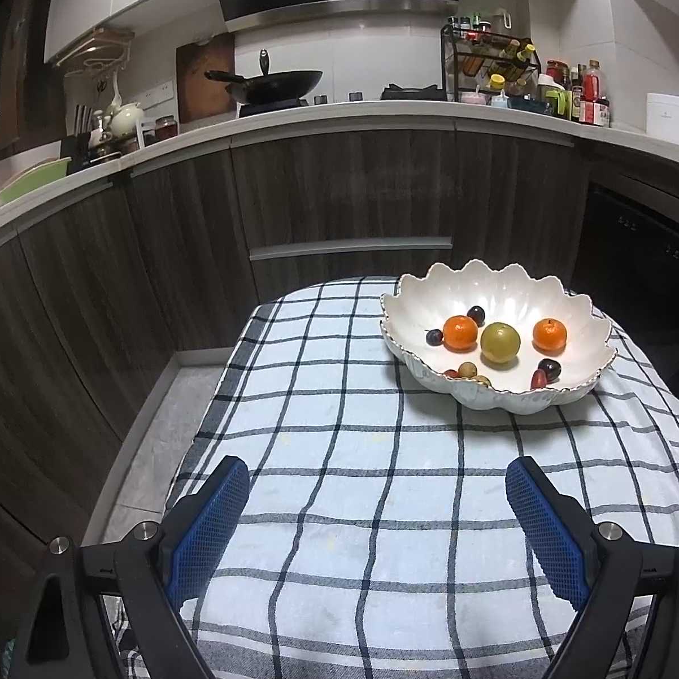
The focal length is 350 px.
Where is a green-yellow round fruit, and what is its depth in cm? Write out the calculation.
Pixel: (500, 342)
Endpoints: (500, 322), (500, 368)
Size in pixels = 368 - 322 = 46 px
True size: about 5.2 cm
Depth = focal length * true size / size in pixels = 350 * 5.2 / 46 = 39.6 cm
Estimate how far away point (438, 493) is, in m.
0.277
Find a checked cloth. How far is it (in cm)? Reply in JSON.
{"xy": [370, 449], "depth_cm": 31.8}
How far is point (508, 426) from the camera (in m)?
0.332
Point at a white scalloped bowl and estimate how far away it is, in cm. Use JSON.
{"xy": [517, 288], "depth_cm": 47.1}
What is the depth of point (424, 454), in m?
0.312
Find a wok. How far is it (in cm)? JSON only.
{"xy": [274, 85], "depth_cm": 75.9}
